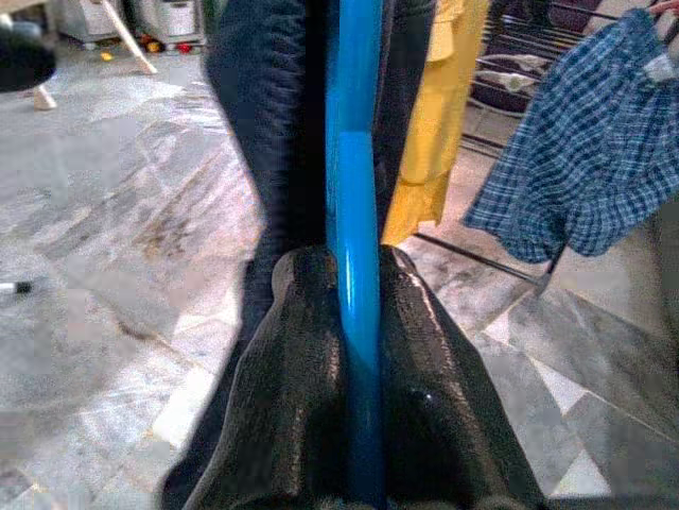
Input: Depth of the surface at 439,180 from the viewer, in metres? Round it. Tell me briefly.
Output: The surface at 439,180 sits 0.95 metres from the camera.
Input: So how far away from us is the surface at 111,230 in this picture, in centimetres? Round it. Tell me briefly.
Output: Relative to the camera, the surface at 111,230 sits at a depth of 117 centimetres.
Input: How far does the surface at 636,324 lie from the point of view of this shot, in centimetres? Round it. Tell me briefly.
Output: The surface at 636,324 lies at roughly 114 centimetres from the camera.
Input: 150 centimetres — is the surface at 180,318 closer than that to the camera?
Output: Yes
